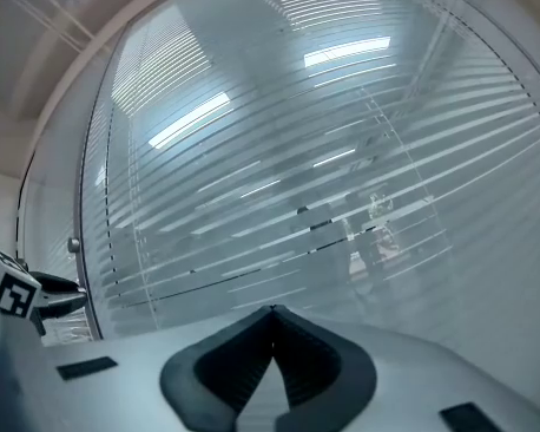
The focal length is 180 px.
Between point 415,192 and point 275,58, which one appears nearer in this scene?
point 415,192

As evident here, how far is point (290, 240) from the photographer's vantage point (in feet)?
0.562

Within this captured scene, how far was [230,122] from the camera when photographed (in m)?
0.210

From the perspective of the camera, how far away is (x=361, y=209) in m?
0.157

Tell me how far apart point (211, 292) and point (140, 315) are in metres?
0.141

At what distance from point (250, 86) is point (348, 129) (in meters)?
0.144

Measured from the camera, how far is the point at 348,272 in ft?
0.499

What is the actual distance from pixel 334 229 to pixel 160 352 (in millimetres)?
274

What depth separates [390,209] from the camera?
150 millimetres

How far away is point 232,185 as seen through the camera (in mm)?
196

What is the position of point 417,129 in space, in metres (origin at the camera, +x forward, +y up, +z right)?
(0.150, 0.095, 0.160)

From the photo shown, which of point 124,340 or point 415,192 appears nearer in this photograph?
point 415,192

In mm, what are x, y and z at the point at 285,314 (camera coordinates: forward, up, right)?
(93, -56, 9)

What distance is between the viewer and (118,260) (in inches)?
9.18

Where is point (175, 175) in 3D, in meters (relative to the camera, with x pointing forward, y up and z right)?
(0.222, 0.056, -0.128)

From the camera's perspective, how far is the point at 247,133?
201 millimetres

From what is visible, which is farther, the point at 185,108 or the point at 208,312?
the point at 185,108

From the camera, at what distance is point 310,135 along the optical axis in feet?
0.593

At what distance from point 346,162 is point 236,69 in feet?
0.716

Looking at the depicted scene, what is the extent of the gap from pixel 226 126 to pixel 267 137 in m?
0.059

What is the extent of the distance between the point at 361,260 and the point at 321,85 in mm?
204
